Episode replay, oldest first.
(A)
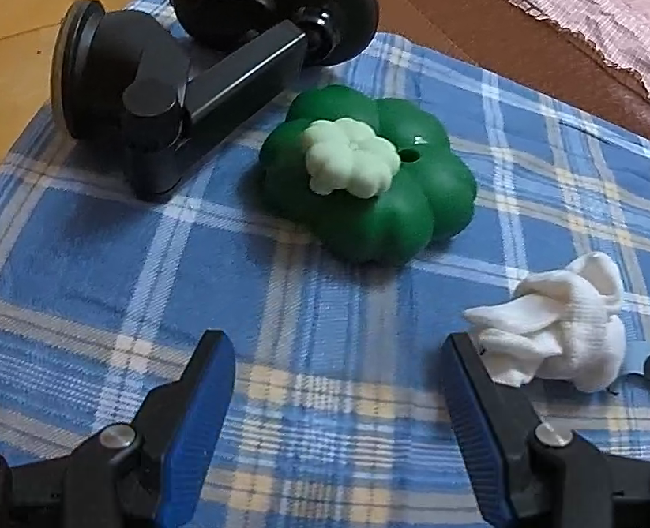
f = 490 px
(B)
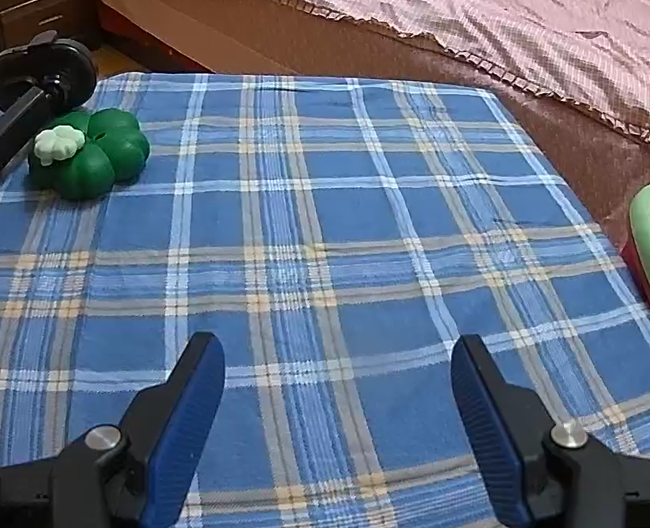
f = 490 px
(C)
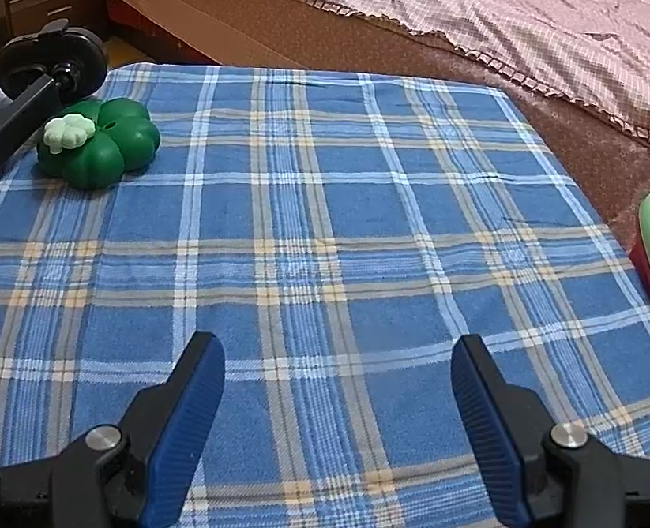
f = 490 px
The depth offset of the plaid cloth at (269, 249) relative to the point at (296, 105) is -11.2 centimetres.
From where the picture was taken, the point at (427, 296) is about 28.9 centimetres away.
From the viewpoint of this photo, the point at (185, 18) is 123.8 centimetres away.
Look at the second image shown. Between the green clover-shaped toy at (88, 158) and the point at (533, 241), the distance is 32.6 centimetres.
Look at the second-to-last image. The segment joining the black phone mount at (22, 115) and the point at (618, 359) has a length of 45.8 centimetres.
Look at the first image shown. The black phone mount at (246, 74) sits 18.0 centimetres from the camera.
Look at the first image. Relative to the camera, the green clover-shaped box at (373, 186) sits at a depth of 17.0 centimetres.
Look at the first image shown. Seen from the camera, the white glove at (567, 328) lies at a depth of 15.7 centimetres.
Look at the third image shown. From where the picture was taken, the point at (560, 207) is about 36.4 centimetres away.
